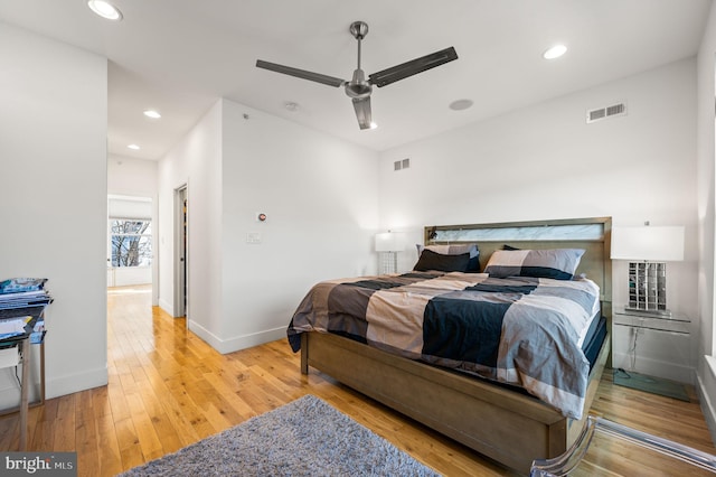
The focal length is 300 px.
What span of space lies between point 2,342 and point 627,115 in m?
4.80

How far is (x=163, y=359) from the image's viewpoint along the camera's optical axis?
298 cm

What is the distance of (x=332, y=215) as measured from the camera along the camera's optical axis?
14.3ft

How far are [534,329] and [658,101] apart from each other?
2.85 metres

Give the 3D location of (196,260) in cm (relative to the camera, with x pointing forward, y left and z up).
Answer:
(383, 209, -28)

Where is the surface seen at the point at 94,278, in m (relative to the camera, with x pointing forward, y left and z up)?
(2.44, 2.17, -0.33)

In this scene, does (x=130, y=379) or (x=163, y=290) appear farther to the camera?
(x=163, y=290)

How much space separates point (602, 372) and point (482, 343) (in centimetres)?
199

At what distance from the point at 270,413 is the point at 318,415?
33cm

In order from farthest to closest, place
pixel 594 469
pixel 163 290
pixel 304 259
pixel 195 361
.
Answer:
1. pixel 163 290
2. pixel 304 259
3. pixel 195 361
4. pixel 594 469

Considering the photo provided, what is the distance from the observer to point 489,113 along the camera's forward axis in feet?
12.0

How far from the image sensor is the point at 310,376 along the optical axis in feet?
8.55

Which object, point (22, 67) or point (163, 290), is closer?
point (22, 67)

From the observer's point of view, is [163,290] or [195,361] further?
[163,290]

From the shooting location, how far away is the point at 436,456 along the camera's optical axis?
5.32ft

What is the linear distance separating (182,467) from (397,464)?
43.4 inches

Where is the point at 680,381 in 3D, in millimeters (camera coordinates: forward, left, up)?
(2486, -2710, -1198)

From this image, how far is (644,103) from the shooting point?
2.76 m

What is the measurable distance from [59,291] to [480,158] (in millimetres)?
4478

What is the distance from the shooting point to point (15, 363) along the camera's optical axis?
1500 mm

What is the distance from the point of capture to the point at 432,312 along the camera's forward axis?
5.74ft

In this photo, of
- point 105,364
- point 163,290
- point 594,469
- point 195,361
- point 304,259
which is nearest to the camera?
point 594,469

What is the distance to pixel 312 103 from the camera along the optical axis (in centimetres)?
336
